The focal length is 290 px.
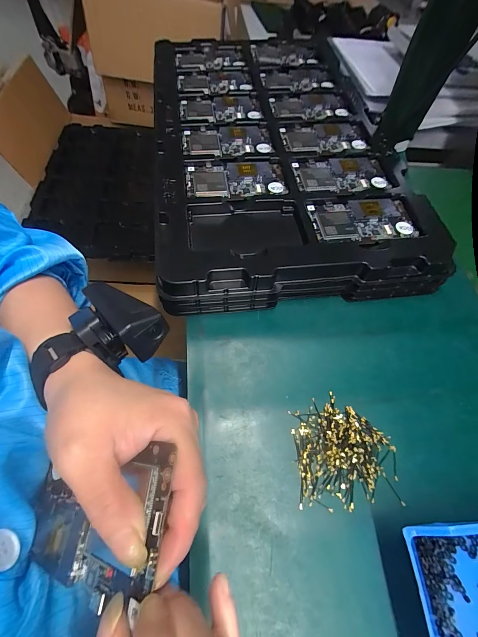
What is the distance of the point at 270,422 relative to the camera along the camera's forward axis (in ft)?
0.886

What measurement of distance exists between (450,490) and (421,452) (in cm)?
3.5

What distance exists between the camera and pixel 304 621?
0.679 feet

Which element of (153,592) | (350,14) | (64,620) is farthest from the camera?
(350,14)

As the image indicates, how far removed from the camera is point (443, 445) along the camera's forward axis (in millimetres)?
276

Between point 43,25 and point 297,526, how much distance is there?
207.8 centimetres

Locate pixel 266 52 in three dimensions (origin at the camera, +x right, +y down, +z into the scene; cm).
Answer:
(5.2, -50.5, 55.0)

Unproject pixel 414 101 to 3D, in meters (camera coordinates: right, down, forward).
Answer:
(0.249, -0.307, 0.410)

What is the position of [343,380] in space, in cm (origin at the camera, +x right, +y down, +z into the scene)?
(10.6, 6.3, 29.4)

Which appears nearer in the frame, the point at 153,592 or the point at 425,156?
the point at 153,592

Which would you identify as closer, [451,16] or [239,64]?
[451,16]

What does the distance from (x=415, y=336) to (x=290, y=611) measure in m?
0.279

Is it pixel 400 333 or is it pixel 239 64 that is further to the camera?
pixel 239 64

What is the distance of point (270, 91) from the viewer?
1.609ft

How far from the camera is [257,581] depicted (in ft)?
0.712

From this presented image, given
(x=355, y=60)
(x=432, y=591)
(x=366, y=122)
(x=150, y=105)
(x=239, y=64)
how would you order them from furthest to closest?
(x=150, y=105) → (x=355, y=60) → (x=239, y=64) → (x=366, y=122) → (x=432, y=591)

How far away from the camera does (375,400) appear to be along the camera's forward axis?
287 millimetres

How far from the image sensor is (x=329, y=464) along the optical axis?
25.5 centimetres

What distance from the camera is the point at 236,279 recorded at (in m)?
0.303

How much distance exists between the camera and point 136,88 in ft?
2.848

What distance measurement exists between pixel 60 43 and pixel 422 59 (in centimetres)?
174.8

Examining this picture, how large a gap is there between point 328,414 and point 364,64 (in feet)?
2.292

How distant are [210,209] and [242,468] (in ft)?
0.921
